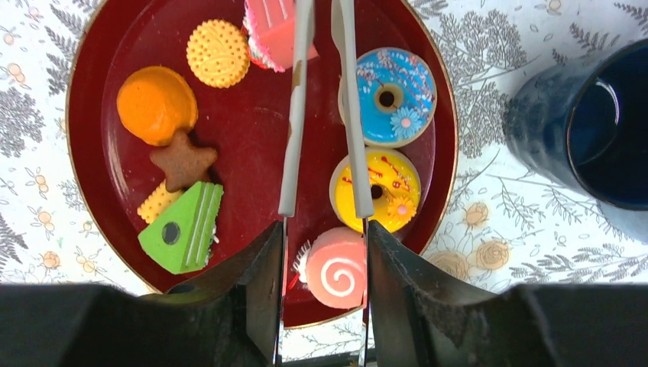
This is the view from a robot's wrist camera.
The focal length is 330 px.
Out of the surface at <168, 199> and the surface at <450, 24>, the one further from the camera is the surface at <168, 199>.
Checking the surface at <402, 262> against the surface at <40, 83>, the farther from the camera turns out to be the surface at <40, 83>.
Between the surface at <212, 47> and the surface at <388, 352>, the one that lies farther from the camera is the surface at <212, 47>.
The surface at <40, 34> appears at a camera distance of 27.0 centimetres.
